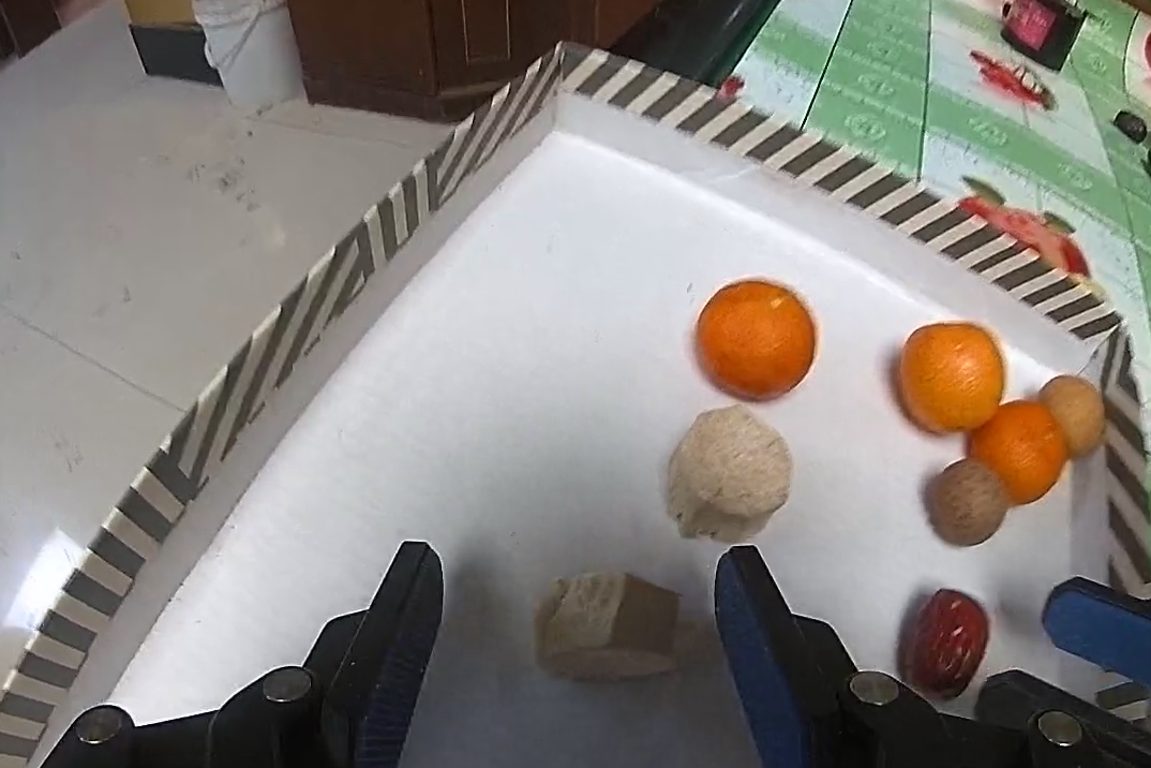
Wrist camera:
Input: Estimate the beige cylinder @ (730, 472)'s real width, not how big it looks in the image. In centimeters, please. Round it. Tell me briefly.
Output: To fit around the beige cylinder @ (730, 472), the fingers should spread 3 cm.
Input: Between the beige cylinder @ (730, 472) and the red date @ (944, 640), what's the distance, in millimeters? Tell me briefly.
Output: Measured in 3D, the distance from the beige cylinder @ (730, 472) to the red date @ (944, 640) is 67 mm.
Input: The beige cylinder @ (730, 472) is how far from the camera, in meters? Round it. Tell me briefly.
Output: The beige cylinder @ (730, 472) appears at a camera distance of 0.15 m.
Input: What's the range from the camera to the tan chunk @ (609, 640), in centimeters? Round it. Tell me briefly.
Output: Looking through the camera, the tan chunk @ (609, 640) is about 11 cm away.
